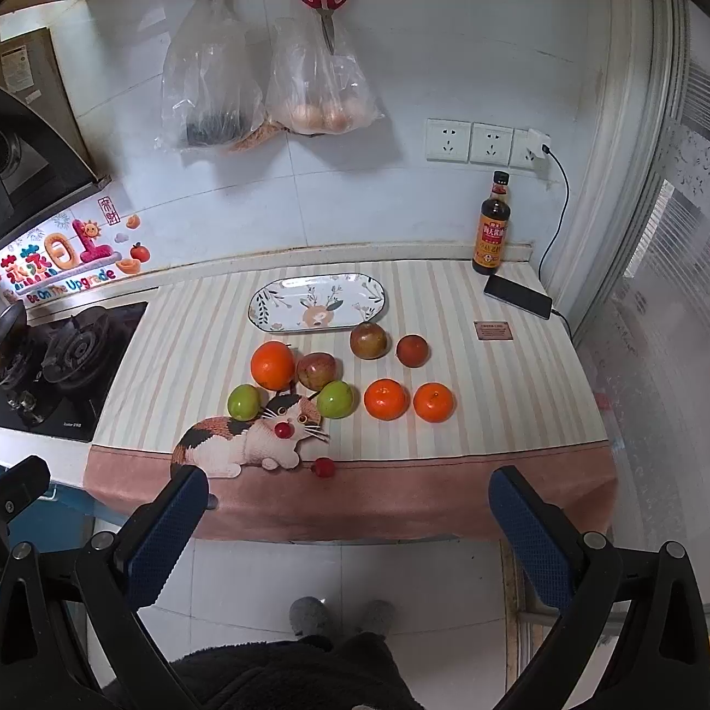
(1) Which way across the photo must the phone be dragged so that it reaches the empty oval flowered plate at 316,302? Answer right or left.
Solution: left
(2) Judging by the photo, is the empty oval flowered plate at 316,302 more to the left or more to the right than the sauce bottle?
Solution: left
